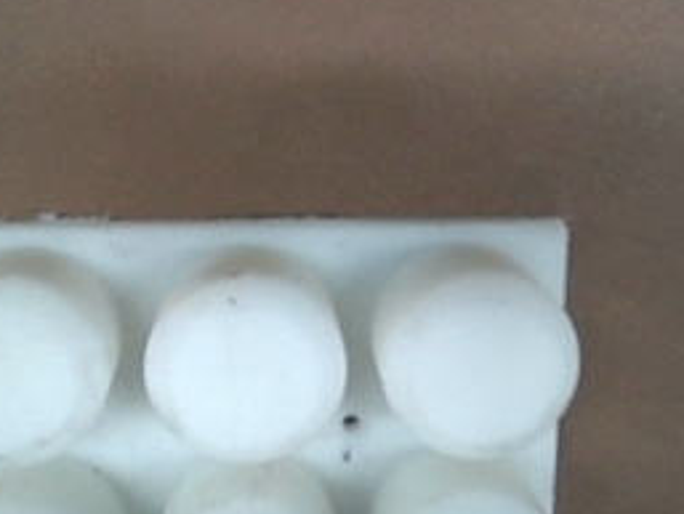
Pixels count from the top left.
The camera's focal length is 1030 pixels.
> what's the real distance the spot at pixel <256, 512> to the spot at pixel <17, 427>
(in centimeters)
approx. 3.5 centimeters
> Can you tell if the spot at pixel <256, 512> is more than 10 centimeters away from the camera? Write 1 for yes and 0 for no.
1
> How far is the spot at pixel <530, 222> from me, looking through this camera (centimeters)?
approx. 15.5 centimeters
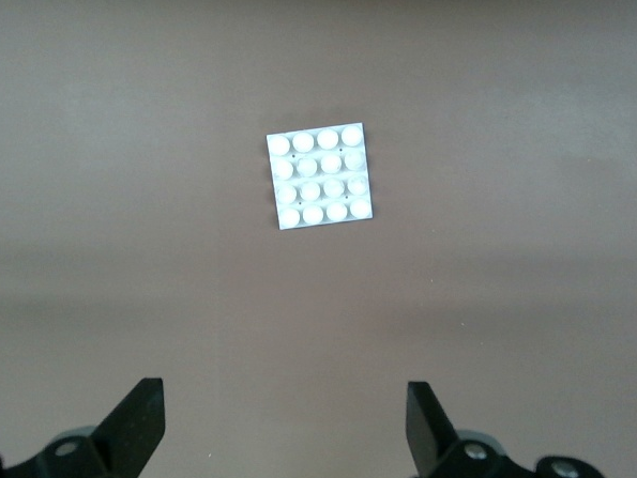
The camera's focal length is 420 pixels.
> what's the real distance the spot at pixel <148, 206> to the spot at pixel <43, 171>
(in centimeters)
approx. 14.8 centimeters
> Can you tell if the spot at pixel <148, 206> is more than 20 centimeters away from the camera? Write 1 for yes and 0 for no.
1
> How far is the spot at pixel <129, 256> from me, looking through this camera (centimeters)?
approx. 57.2 centimeters
